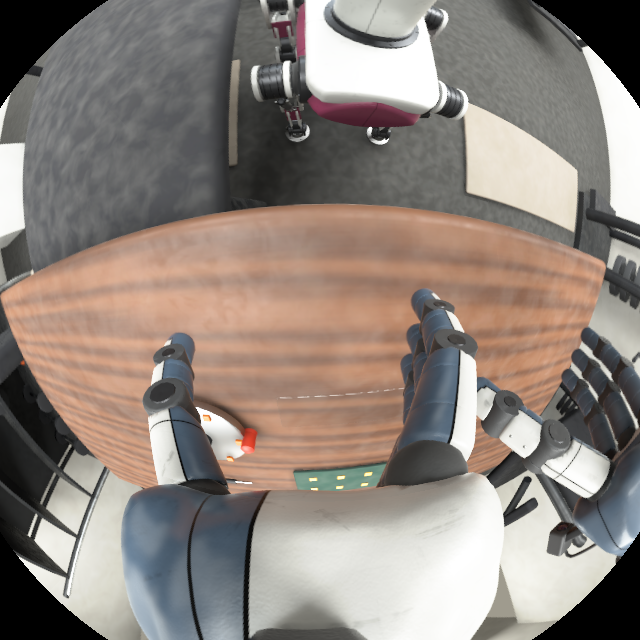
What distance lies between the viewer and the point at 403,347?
278mm

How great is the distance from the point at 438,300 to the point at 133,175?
0.457 metres

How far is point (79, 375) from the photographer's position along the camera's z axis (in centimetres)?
27.7

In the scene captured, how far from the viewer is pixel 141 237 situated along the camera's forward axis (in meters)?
0.193

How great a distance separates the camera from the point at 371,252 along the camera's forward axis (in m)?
0.221

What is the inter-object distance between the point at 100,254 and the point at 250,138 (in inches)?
32.04

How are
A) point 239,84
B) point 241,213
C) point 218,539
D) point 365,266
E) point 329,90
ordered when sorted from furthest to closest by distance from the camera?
point 239,84 → point 329,90 → point 365,266 → point 241,213 → point 218,539

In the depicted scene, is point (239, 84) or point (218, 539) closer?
point (218, 539)

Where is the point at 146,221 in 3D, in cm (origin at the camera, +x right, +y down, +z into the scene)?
(-28.7, -16.3, 28.3)

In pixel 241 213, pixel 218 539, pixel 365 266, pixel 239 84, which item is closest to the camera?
pixel 218 539

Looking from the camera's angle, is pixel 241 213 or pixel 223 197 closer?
pixel 241 213

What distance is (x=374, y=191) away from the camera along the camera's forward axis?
830 mm

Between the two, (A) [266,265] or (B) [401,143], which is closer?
(A) [266,265]

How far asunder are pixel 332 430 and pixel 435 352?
0.324 metres

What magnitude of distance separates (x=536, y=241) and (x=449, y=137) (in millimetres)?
904

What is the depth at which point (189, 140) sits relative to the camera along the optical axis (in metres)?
0.234

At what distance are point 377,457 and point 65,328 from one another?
65.2 centimetres

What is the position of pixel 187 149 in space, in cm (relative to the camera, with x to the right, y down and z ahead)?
(-19.9, -25.7, 24.1)

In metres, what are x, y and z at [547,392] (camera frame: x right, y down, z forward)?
(0.644, 0.205, 0.404)

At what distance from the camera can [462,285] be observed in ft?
0.797

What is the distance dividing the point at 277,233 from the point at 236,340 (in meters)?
0.131

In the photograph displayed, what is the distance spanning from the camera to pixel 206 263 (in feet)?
0.702

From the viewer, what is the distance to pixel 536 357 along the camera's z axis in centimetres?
32.4
